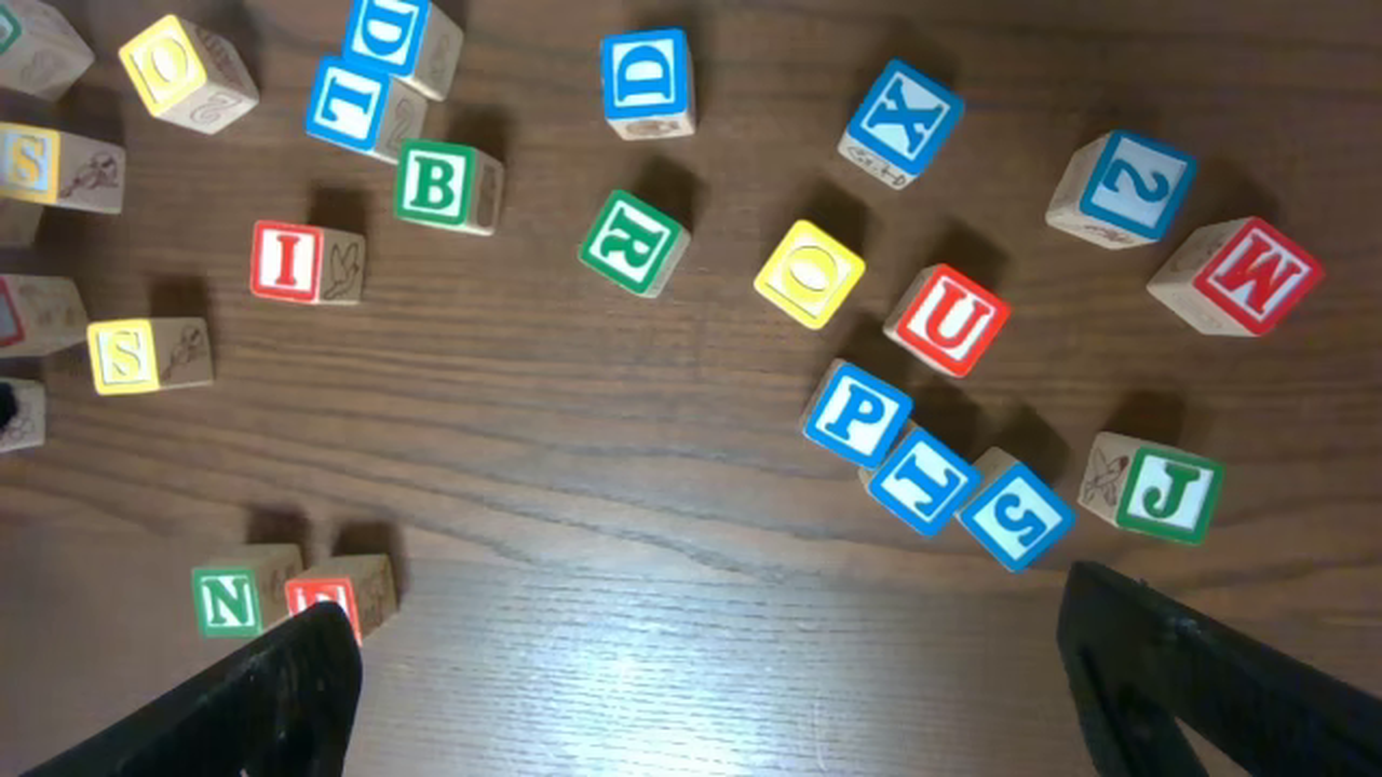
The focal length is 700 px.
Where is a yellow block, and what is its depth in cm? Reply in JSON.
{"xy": [813, 270], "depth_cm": 25.0}
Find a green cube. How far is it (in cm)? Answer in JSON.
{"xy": [635, 244], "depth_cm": 25.7}
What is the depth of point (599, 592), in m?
0.304
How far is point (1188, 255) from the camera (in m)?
0.249
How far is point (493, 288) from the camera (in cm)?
29.7
